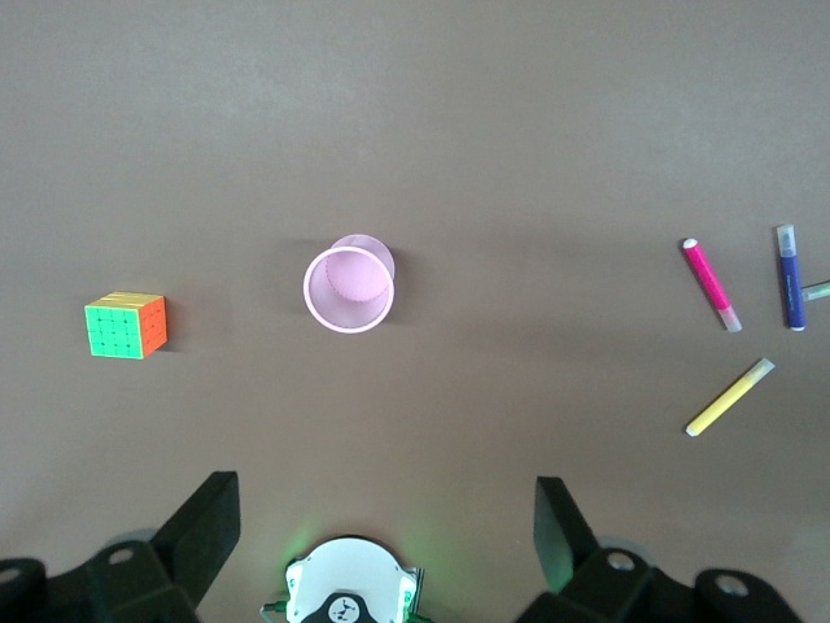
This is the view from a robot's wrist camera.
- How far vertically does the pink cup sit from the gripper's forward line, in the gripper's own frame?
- up 6.8 cm
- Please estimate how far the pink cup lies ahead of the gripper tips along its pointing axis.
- approx. 42.7 cm
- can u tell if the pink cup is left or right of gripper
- left
